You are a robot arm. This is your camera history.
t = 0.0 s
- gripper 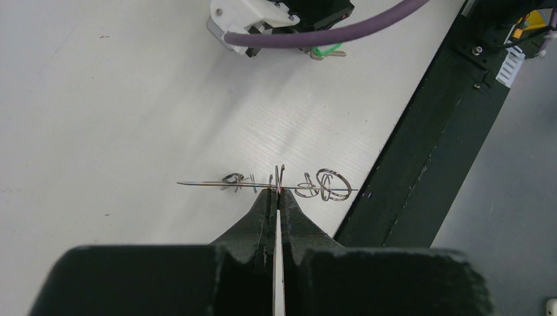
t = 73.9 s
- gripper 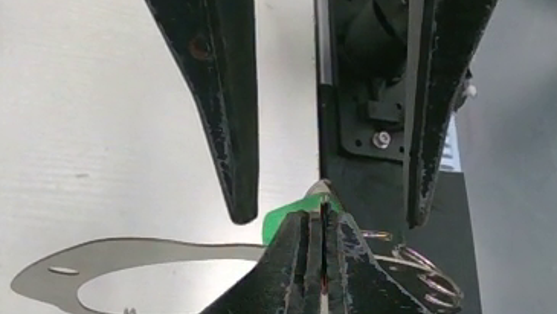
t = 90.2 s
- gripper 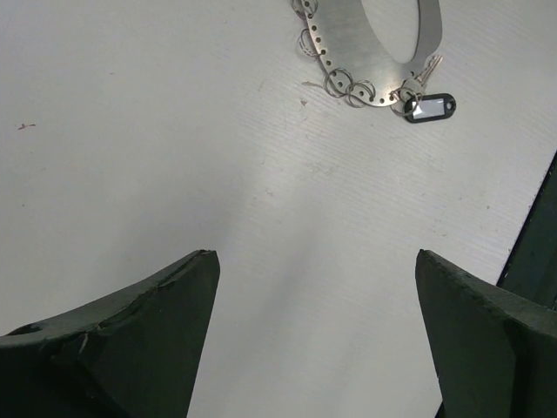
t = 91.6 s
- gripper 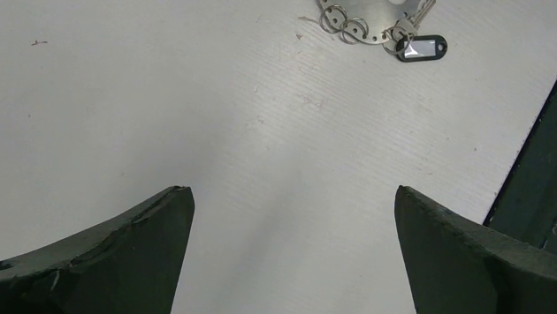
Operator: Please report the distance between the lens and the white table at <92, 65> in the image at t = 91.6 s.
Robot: Roughly 312 millimeters.
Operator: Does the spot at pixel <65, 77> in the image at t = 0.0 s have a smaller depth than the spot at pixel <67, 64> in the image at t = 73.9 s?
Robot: Yes.
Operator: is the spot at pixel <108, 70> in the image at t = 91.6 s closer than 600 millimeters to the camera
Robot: Yes.
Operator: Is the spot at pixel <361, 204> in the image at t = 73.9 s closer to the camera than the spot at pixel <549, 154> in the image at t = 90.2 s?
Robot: No.
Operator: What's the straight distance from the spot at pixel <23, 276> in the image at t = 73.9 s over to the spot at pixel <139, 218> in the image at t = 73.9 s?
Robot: Roughly 77 millimeters.
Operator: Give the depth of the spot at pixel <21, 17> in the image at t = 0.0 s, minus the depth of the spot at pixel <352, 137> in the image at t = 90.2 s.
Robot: 56 millimeters.
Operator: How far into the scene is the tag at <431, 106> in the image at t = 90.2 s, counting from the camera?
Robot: Roughly 315 millimeters.
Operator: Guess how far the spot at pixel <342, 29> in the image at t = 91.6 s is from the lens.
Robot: Roughly 324 millimeters.
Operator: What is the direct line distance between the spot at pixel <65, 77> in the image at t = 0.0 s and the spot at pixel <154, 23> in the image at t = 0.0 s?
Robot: Roughly 136 millimeters.
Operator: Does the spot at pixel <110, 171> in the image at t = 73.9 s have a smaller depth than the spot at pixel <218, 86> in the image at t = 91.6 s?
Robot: No.
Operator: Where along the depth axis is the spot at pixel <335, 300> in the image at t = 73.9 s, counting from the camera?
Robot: Roughly 95 millimeters.
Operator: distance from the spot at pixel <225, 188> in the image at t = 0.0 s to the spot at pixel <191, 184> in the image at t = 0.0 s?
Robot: Roughly 45 millimeters.
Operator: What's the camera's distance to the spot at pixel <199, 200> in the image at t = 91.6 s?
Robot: Roughly 327 millimeters.
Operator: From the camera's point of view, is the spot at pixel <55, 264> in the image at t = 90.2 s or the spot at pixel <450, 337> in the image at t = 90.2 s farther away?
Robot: The spot at pixel <55, 264> in the image at t = 90.2 s.
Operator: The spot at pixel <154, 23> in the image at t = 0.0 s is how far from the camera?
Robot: Roughly 389 millimeters.
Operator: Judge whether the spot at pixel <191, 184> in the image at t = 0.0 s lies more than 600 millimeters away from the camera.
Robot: No.
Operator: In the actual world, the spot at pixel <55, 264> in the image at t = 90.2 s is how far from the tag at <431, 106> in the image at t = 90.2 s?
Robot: Roughly 330 millimeters.
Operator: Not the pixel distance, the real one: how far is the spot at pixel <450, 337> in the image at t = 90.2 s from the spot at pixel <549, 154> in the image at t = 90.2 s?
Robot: Roughly 315 millimeters.
